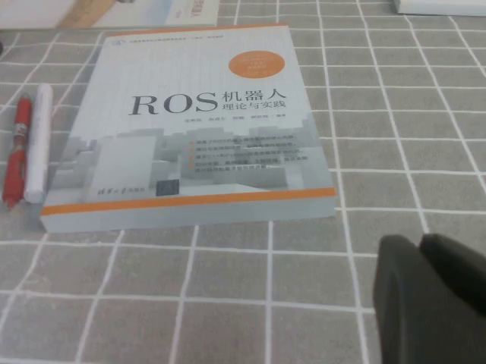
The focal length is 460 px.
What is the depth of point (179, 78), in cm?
40.5
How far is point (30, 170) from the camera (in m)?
0.329
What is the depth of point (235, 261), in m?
0.275
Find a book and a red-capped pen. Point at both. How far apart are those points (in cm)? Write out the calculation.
Book: pixel (194, 130), depth ≈ 34.5 cm
Red-capped pen: pixel (14, 185), depth ≈ 32.1 cm
Gap in the image plane ≈ 13.0 cm
Depth gap = 34.5 - 32.1 = 2.4 cm
Distance = sqrt(gap in the image plane^2 + depth gap^2) = sqrt(13.0^2 + 2.4^2) = 13.2 cm
